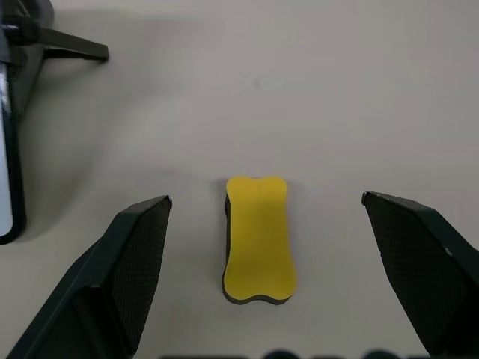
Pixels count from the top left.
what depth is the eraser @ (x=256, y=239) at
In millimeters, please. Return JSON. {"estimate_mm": 162}
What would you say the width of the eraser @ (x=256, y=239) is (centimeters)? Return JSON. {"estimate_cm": 3.4}
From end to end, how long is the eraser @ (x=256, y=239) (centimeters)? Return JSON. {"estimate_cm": 6.9}
